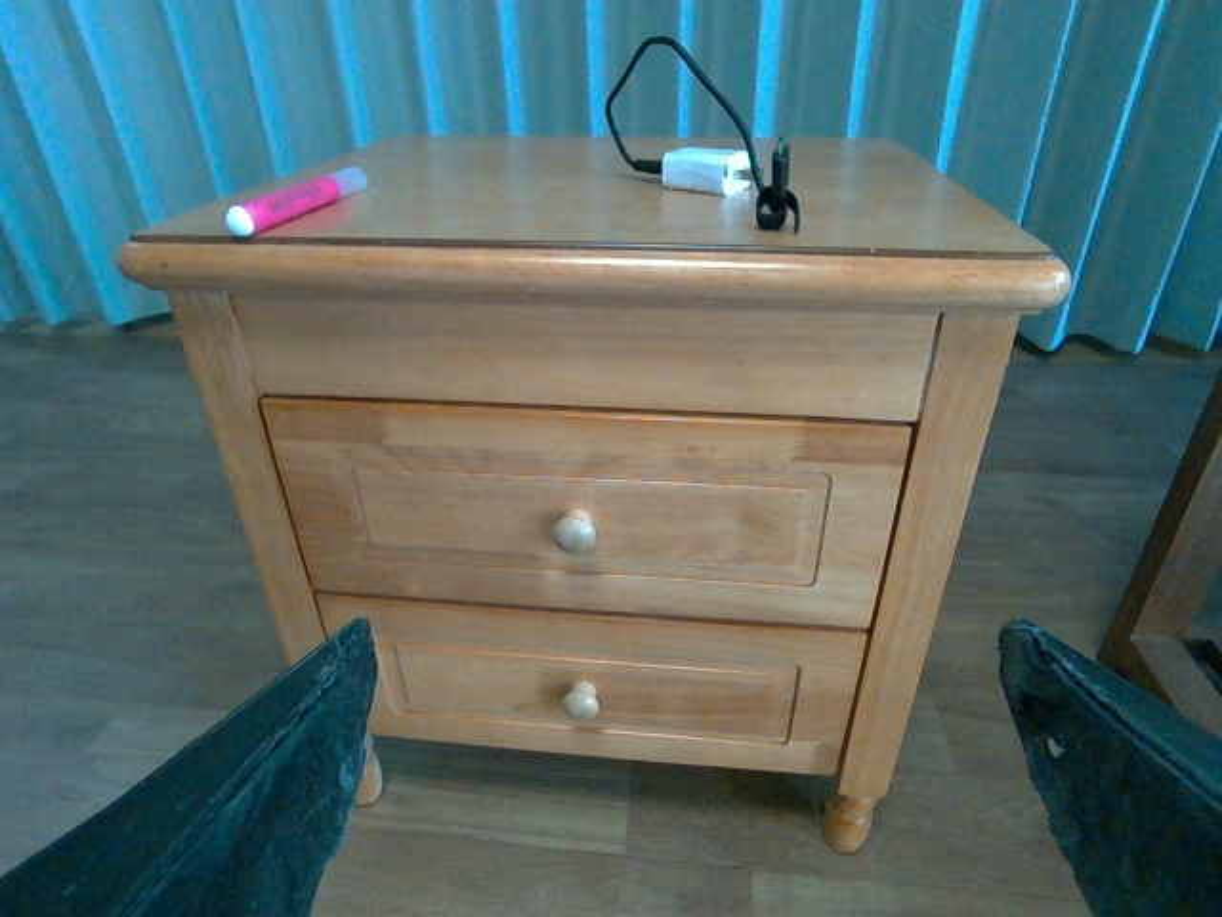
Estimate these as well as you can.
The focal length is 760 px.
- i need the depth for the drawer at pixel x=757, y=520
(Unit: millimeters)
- 445 mm
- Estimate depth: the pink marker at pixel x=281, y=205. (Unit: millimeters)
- 416 mm
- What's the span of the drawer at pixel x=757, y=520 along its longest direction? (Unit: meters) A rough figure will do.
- 0.37 m
